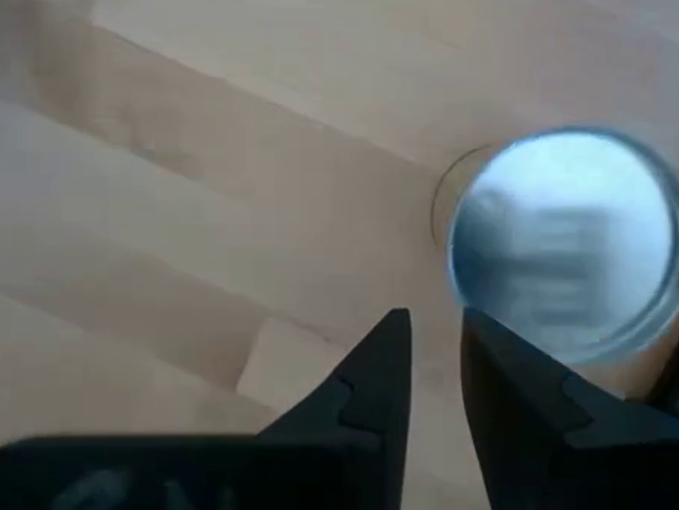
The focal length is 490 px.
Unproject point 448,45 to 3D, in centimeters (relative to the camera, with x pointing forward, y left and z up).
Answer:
(21.3, -4.9, 9.4)

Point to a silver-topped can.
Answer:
(573, 262)

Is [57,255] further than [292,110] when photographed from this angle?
Yes

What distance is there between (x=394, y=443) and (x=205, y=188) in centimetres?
19.9

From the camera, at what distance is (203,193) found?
24.2 cm

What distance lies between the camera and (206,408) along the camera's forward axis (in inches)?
10.46

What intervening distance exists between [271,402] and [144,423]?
0.070 meters

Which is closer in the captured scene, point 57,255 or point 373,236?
point 373,236

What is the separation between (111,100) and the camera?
0.240 metres

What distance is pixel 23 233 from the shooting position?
0.260 metres

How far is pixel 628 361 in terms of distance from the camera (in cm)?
22.8

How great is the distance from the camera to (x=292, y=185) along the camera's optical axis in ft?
0.773

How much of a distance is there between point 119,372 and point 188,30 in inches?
6.87

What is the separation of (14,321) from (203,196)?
0.123 m

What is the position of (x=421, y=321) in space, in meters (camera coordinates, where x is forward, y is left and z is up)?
(0.240, -0.041, -0.033)

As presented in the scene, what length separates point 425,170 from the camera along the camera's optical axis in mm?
225

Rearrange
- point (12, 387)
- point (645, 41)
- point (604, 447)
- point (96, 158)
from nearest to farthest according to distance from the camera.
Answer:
point (604, 447)
point (645, 41)
point (96, 158)
point (12, 387)

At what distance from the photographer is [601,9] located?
201mm
